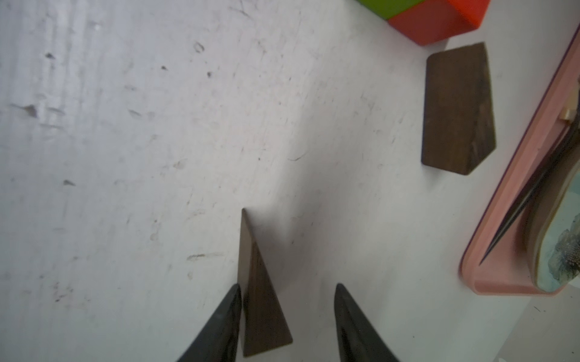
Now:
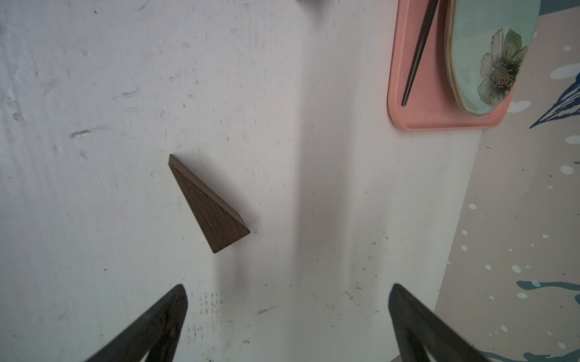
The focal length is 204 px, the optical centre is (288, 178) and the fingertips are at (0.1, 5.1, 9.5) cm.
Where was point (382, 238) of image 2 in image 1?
out of view
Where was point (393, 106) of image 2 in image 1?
[470, 264]
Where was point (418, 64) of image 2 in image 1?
[507, 230]
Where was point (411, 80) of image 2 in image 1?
[494, 243]
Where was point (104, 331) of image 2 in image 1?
out of view
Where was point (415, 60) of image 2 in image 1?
[504, 224]
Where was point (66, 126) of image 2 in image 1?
[188, 249]
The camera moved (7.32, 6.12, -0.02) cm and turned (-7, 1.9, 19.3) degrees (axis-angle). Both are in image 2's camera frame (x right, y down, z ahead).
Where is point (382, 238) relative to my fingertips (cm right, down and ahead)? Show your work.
In image 1: out of view, so can't triangulate
Depth ~ 26.4 cm
Right of the camera ~ 12.2 cm
Down from the camera ~ 7.2 cm
From the fingertips = (right, down, depth) - fingertips = (12.2, 7.2, 26.4) - (0.1, 5.1, 9.5) = (12.1, 2.1, 16.9) cm
Is that point where the fingertips would close? no
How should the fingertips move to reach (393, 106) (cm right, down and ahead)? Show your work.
In image 1: (470, 264)
Lens distortion: small
Without the rotation = (470, 264) rotated by (7, -1.9, -19.3) degrees = (467, 175)
Parallax in x = 467 - 393 = 74 px
Pixels from centre = 467 - 288 = 179 px
Depth = (focal length * move right - pixels from centre * move ahead) / parallax = (204 * 7.32 - 179 * (-0.02)) / 74 = (1493.28 - (-3.58)) / 74 = 1496.86 / 74 = 20.2 cm
Right of the camera ~ 10.5 cm
Down from the camera ~ -6.7 cm
From the fingertips = (right, down, depth) - fingertips = (10.5, -6.7, 20.2) - (0.1, 5.1, 9.5) = (10.4, -11.8, 10.7) cm
Is that point where the fingertips would close? no
